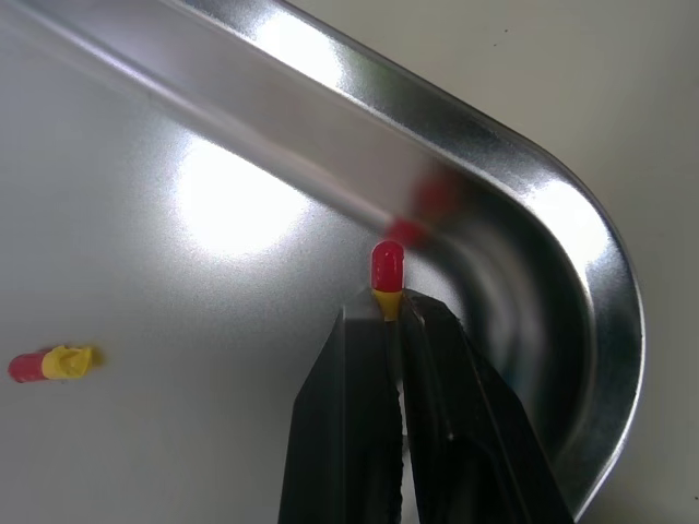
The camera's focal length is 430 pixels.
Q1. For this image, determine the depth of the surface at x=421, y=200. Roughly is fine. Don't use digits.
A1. One hundred millimetres

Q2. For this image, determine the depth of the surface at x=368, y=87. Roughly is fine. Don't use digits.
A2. Eighty-five millimetres

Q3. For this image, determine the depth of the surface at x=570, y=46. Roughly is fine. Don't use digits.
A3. One hundred six millimetres

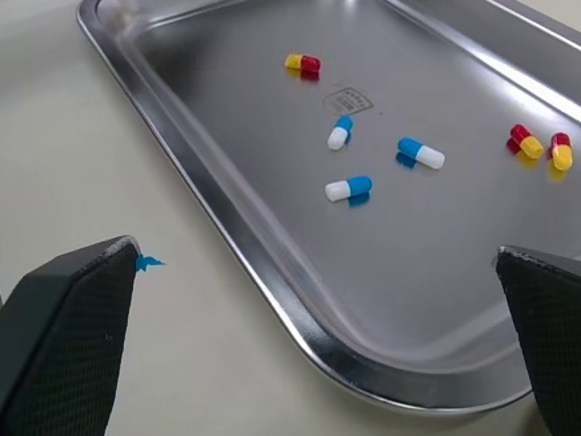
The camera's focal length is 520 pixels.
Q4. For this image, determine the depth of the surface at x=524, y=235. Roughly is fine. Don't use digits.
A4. Two hundred six millimetres

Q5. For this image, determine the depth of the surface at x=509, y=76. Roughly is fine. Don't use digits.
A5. Two hundred eighty millimetres

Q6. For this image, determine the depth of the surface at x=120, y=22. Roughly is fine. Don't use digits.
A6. Three hundred four millimetres

